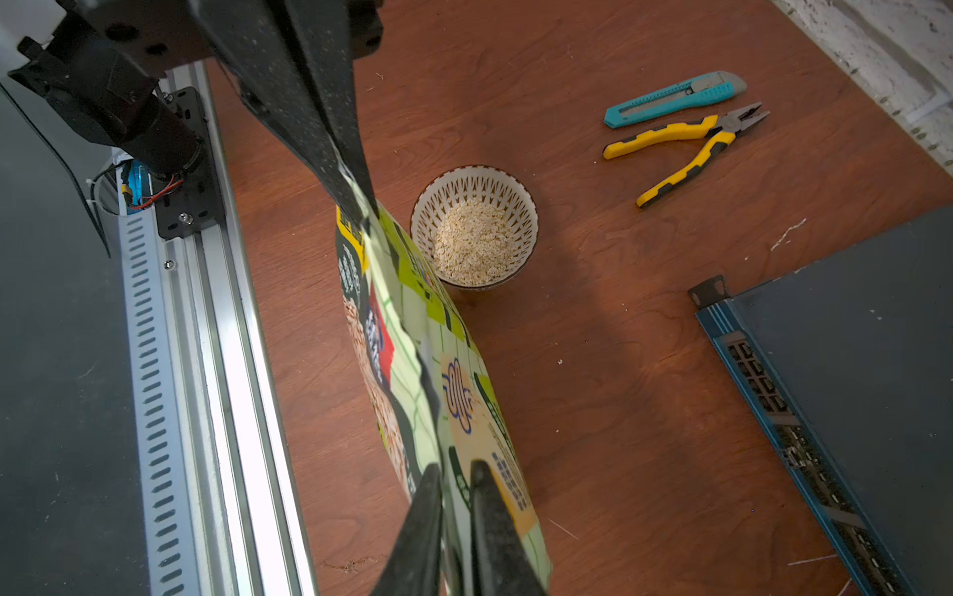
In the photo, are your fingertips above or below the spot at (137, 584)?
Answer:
above
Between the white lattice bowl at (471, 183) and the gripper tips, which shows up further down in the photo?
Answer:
the gripper tips
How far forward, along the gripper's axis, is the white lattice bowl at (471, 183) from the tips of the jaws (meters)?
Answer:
0.276
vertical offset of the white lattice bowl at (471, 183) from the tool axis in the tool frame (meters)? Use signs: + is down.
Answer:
-0.031
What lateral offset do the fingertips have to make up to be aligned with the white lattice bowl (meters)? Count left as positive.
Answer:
-0.009
